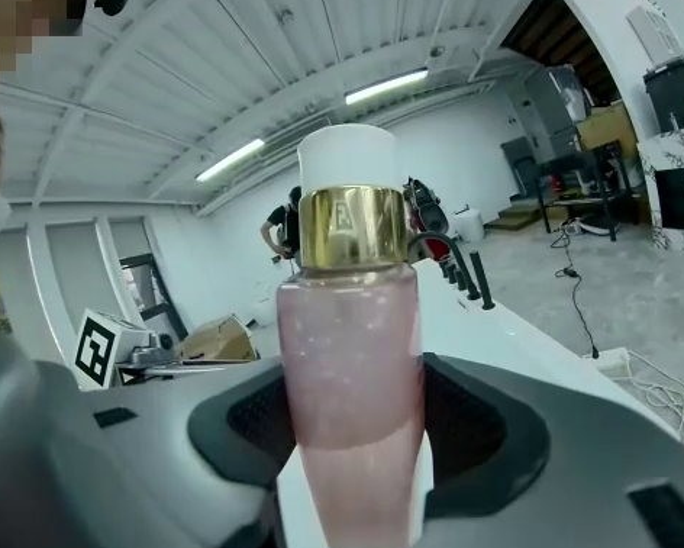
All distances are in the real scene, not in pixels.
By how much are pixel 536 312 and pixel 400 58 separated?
320.0 cm

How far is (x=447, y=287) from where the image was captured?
91.7 cm

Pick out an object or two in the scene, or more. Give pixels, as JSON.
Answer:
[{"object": "upright pink translucent bottle", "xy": [349, 367]}]

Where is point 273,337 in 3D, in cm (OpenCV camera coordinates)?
(-104.5, 96.2, 328.9)

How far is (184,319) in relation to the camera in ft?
10.43

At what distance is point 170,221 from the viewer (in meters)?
3.28

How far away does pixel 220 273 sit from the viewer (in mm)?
4049

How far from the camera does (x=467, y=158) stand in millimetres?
3187

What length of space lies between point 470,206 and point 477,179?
21.03 inches

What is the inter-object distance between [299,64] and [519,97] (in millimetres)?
4294

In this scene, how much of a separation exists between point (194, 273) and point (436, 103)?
5234mm

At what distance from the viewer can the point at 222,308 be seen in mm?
3860

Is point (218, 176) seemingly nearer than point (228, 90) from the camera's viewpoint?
No

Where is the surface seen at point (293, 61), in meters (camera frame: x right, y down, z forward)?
(-0.575, -2.159, 1.654)

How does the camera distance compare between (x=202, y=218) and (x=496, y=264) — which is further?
(x=202, y=218)

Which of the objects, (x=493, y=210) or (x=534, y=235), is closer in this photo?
(x=534, y=235)

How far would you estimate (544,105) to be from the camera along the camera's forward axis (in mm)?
1564

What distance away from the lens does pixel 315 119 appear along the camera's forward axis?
8.766 feet
